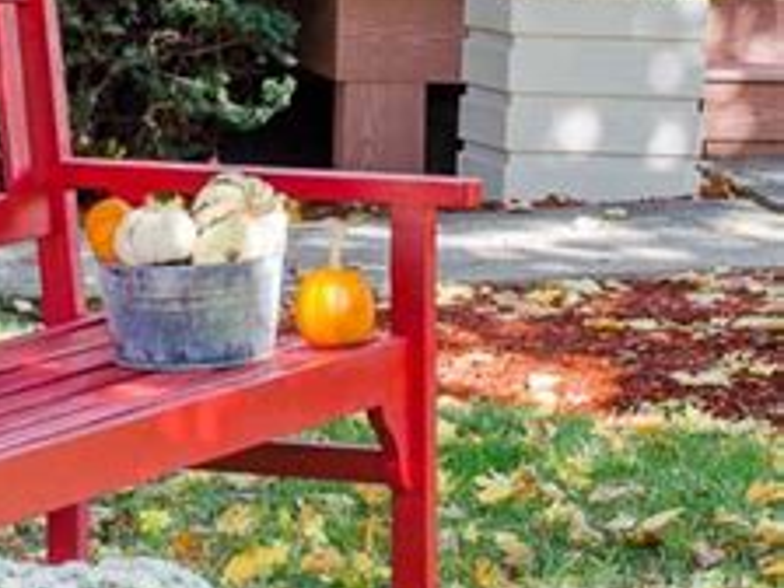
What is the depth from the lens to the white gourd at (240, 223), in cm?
510.2
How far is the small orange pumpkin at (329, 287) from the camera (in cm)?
527.0
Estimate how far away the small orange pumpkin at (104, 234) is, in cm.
546.7
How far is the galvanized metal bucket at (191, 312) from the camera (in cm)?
505.5
